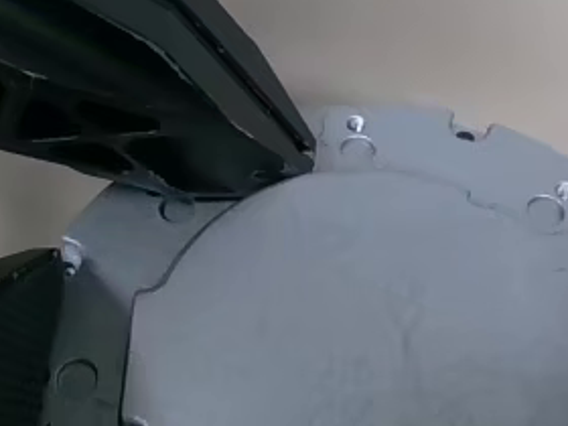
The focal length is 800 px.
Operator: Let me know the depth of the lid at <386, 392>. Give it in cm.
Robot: The camera is 8.8 centimetres from the lid at <386, 392>.
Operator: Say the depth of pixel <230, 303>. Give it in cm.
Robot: The camera is 9.3 centimetres from pixel <230, 303>.
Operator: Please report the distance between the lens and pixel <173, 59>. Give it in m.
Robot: It's 0.091 metres away.
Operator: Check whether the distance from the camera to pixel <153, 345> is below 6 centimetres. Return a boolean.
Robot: False
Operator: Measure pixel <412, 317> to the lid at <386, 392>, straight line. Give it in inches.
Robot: 0.4 inches
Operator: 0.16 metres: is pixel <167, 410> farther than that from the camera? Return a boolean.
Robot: False
